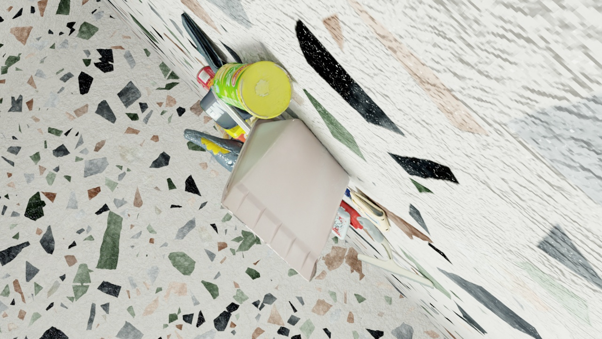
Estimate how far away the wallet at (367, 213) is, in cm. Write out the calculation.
Edge pixels: (350, 196), (390, 226)
Actual span across the line of sight ≈ 10.0 cm
Apparent span = √((390 - 350)² + (226 - 196)²) = 50 px
Focal length ≈ 430 px
Depth = focal length · actual span / apparent span = 430 · 10.0 / 50 = 86.0 cm
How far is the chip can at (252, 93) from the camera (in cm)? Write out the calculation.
Edge pixels: (212, 89), (292, 89)
Actual span across the line of sight ≈ 11.7 cm
Apparent span = 292 - 212 = 80 px
Depth = focal length · actual span / apparent span = 430 · 11.7 / 80 = 62.9 cm
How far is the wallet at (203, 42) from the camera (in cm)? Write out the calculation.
Edge pixels: (182, 13), (219, 68)
Actual span across the line of sight ≈ 12.8 cm
Apparent span = √((219 - 182)² + (68 - 13)²) = 66 px
Depth = focal length · actual span / apparent span = 430 · 12.8 / 66 = 83.4 cm
